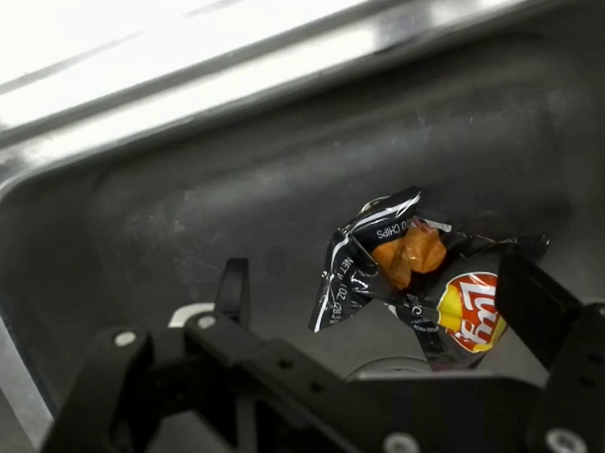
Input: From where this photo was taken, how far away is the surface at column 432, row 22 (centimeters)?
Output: 18.9 cm
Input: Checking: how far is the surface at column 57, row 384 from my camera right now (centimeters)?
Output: 26.7 cm
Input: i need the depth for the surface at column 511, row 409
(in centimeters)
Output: 8.6 cm
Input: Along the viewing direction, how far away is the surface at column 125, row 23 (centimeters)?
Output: 19.2 cm
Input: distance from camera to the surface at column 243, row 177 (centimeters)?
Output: 33.6 cm
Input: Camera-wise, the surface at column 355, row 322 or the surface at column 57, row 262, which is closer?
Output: the surface at column 57, row 262
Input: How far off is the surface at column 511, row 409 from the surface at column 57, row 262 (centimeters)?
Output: 28.2 cm
